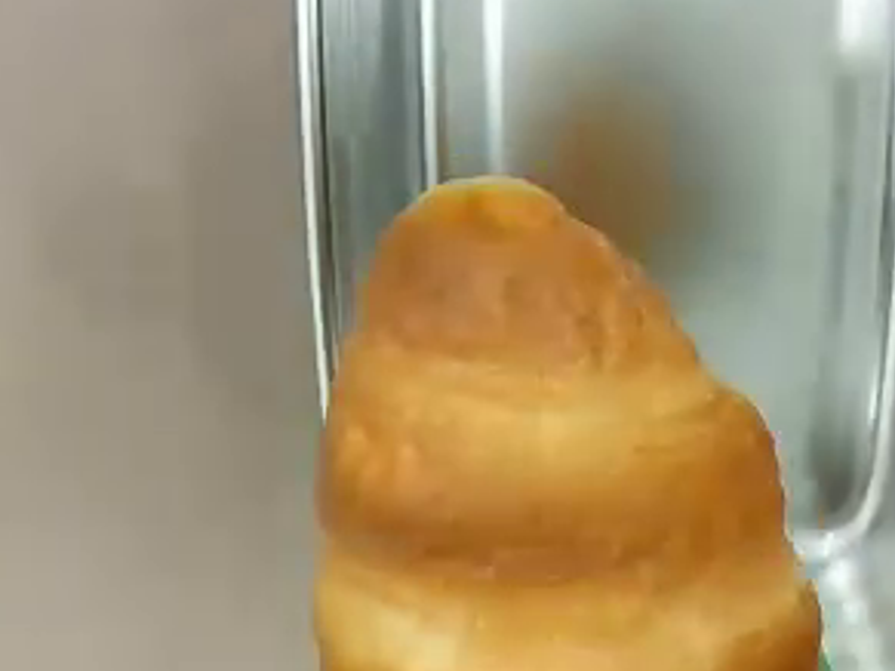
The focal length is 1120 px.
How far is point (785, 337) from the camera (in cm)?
24.7
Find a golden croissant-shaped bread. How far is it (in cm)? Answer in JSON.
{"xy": [567, 610], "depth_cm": 9.6}
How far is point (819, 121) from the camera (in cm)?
23.1
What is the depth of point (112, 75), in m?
0.23
